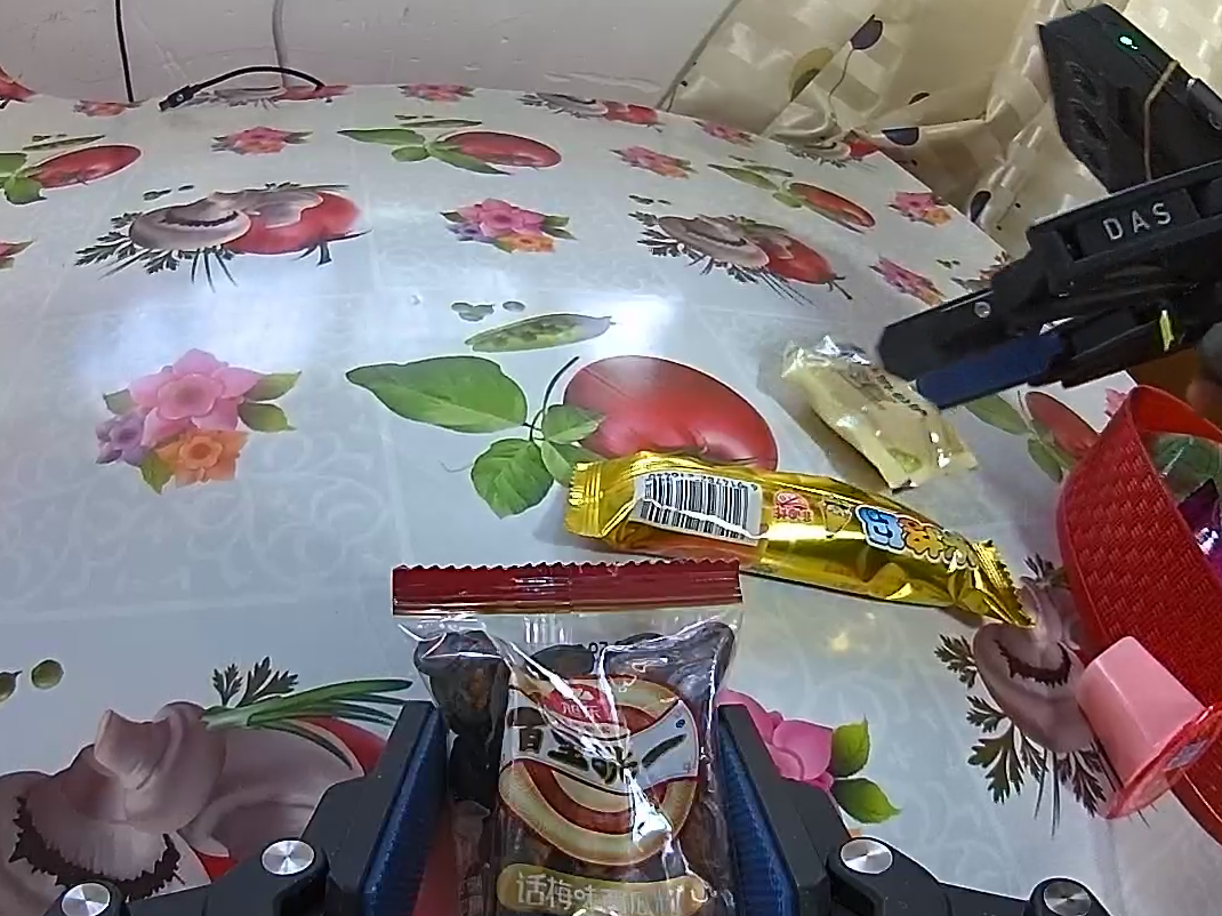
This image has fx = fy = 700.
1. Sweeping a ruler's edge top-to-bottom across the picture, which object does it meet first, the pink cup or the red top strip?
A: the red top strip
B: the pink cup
A: the red top strip
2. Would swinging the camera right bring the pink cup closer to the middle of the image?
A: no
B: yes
B: yes
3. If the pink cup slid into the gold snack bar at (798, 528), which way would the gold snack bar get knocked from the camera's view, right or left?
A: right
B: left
B: left
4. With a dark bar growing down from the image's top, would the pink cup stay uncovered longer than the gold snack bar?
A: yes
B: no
A: yes
